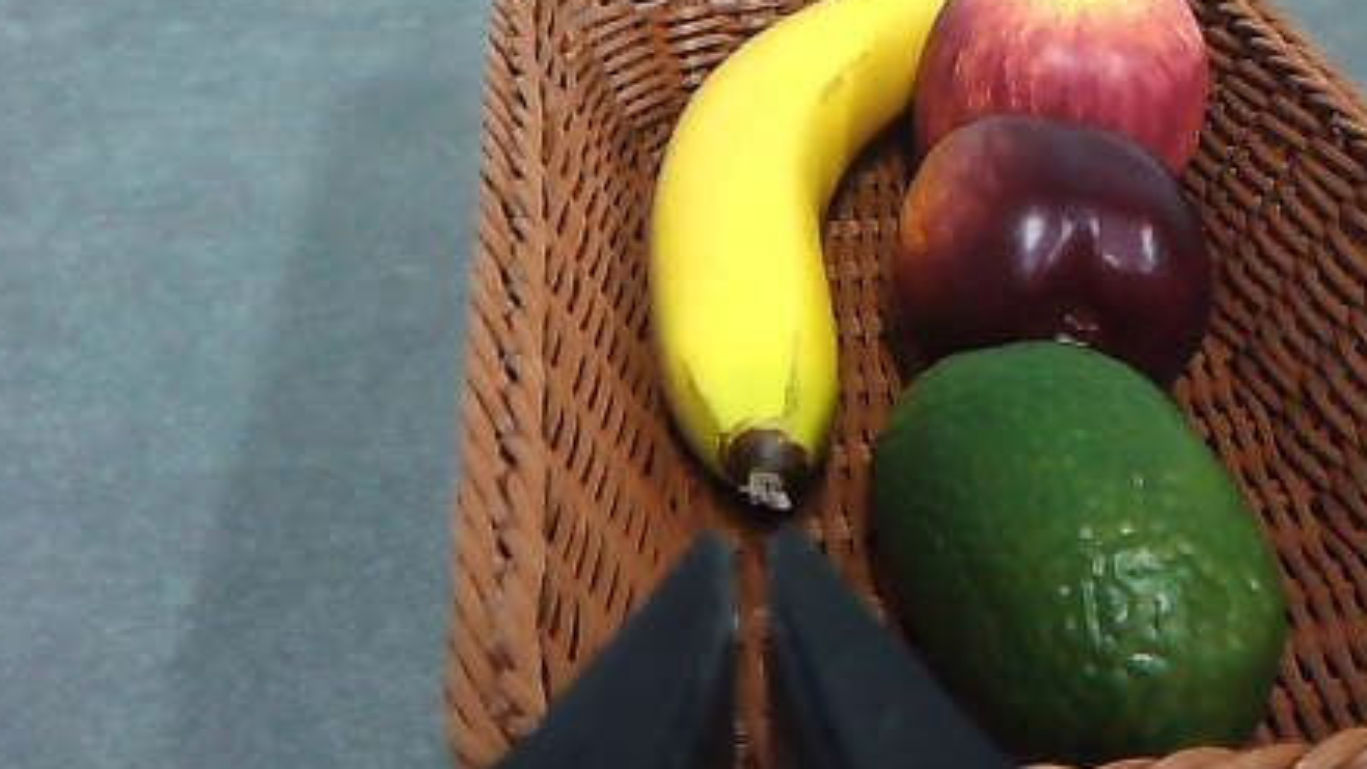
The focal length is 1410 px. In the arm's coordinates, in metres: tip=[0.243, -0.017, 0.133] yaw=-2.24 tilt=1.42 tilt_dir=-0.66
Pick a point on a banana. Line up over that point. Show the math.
Banana: pixel (767, 138)
Where the gripper would land: below the picture
Error right in the picture ≈ 0.001 m
Error up in the picture ≈ 0.206 m
Picture right, in the arm's axes = (cos(yaw), sin(yaw)) = (cos(-2.24), sin(-2.24)) = (-0.620, -0.784)
Picture up, in the arm's axes = (-sin(yaw), cos(yaw)) = (0.784, -0.620)
Move = error right × picture right + error up × picture up = 0.001 × (-0.620, -0.784) + 0.206 × (0.784, -0.620) = (0.161, -0.129) m
Target = tip + move = (0.243, -0.017) + (0.161, -0.129) = (0.404, -0.146) m
Length of the move = √(0.161² + (-0.129)²) = 0.206 m
Lined up to begin with (within 0.02 m)? 0.206 ≥ 0.02, so no
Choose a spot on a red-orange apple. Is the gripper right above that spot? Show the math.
Red-orange apple: pixel (1050, 29)
Where the gripper would land: below the picture
Error right in the picture ≈ 0.065 m
Error up in the picture ≈ 0.212 m
Picture right, in the arm's axes = (cos(yaw), sin(yaw)) = (cos(-2.24), sin(-2.24)) = (-0.620, -0.784)
Picture up, in the arm's axes = (-sin(yaw), cos(yaw)) = (0.784, -0.620)
Move = error right × picture right + error up × picture up = 0.065 × (-0.620, -0.784) + 0.212 × (0.784, -0.620) = (0.126, -0.182) m
Target = tip + move = (0.243, -0.017) + (0.126, -0.182) = (0.369, -0.199) m
Length of the move = √(0.126² + (-0.182)²) = 0.221 m
Lined up (within 0.02 m)? 0.221 ≥ 0.02, so no
